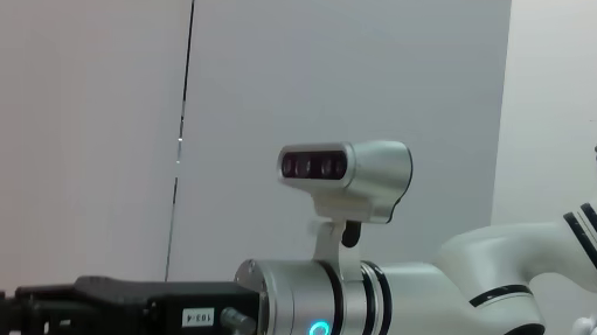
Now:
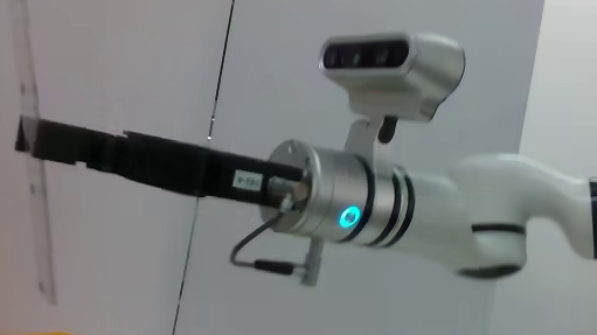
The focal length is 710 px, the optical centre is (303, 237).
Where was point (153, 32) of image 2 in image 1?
[112, 35]
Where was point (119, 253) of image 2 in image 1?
[96, 269]
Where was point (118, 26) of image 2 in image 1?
[74, 31]
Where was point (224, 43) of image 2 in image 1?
[188, 42]
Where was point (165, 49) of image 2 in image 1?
[126, 52]
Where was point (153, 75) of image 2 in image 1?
[116, 80]
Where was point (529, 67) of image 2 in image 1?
[503, 44]
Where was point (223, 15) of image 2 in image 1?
[184, 13]
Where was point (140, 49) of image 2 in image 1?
[100, 54]
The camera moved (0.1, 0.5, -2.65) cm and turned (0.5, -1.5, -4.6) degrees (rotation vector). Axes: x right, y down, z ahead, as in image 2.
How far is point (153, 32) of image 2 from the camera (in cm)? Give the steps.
Same point in image 1: (112, 35)
Lens distortion: small
With the camera's turn undone = (112, 35) rotated by (-0.5, 1.5, 4.6) degrees = (149, 29)
Shift in x = 149 - 153 = -4 px, too small to triangulate
Depth ≈ 79.9 cm
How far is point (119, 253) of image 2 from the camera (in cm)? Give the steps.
Same point in image 1: (96, 269)
Lens distortion: small
With the camera's turn undone = (96, 269) rotated by (-0.5, 1.5, 4.6) degrees = (114, 259)
Shift in y = 259 - 253 = 6 px, too small to triangulate
Depth ≈ 80.7 cm
